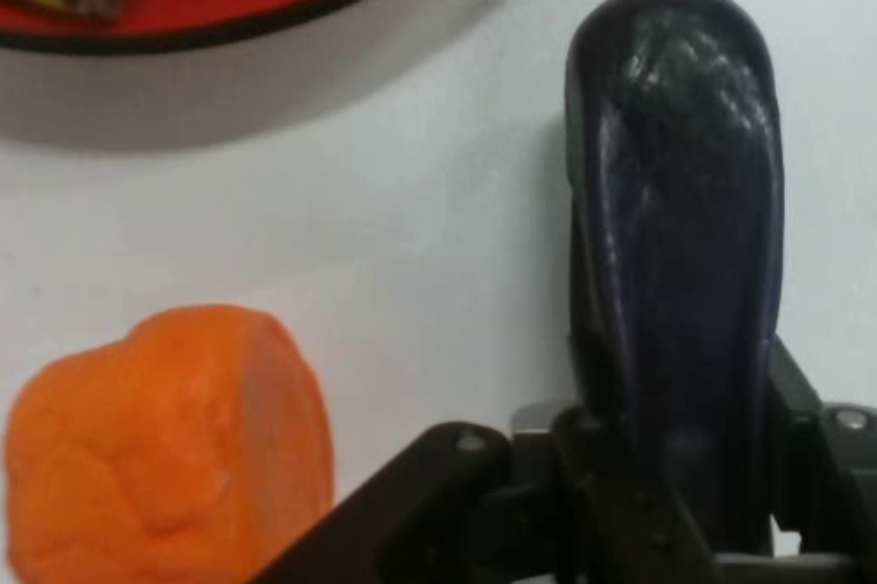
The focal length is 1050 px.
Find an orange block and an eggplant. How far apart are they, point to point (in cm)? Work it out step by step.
Orange block: pixel (171, 448), depth ≈ 19.4 cm
Eggplant: pixel (673, 122), depth ≈ 16.1 cm
Difference in the image plane ≈ 10.4 cm
Depth difference = 19.4 - 16.1 = 3.3 cm
Total distance = √(difference in the image plane² + depth difference²) = √(10.4² + 3.3²) = 10.9 cm
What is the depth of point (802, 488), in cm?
14.6
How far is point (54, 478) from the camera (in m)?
0.189
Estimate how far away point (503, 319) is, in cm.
24.4
